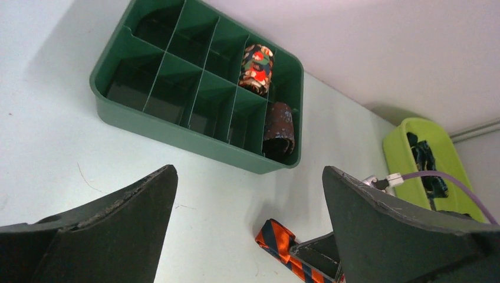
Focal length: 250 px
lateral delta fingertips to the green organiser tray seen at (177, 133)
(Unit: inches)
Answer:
3.8 to the left
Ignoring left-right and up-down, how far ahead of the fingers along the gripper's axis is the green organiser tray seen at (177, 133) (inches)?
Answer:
5.5
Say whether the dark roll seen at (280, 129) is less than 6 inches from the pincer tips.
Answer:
No
